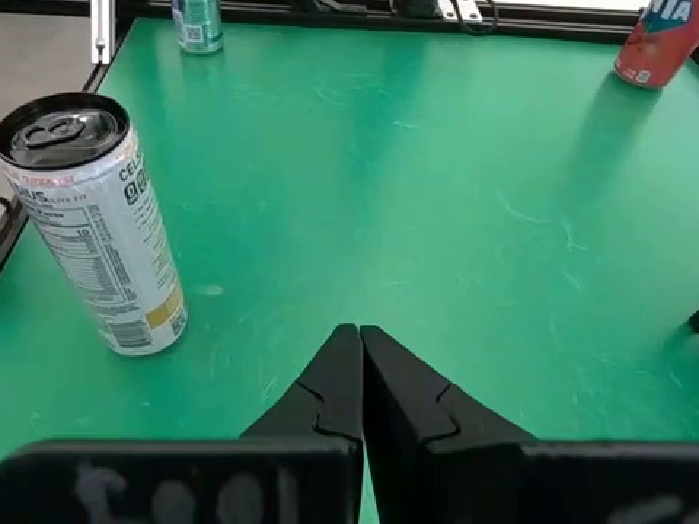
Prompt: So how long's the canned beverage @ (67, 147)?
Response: Roughly 15.5 cm at its longest.

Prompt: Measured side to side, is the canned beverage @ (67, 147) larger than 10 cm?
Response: no

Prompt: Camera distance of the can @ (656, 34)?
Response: 50.9 cm from the camera.

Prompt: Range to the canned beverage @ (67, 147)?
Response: Maybe 19.6 cm.

